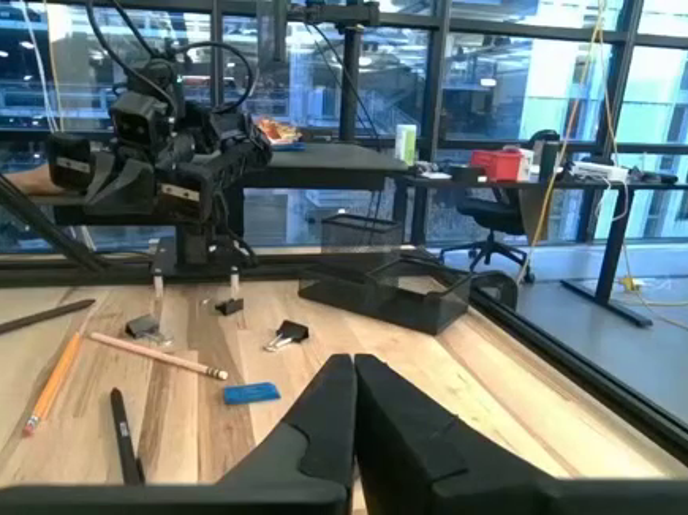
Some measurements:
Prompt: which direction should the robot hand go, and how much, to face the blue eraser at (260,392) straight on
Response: 5.7 centimeters left; 19.7 centimeters down.

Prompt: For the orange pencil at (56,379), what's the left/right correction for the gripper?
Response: 24.5 centimeters left.

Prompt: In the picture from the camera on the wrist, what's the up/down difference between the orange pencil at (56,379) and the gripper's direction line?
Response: 19.1 centimeters down.

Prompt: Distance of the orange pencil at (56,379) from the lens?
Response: 46.8 centimeters.

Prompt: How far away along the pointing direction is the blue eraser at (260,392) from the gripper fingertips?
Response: 30.1 centimeters.

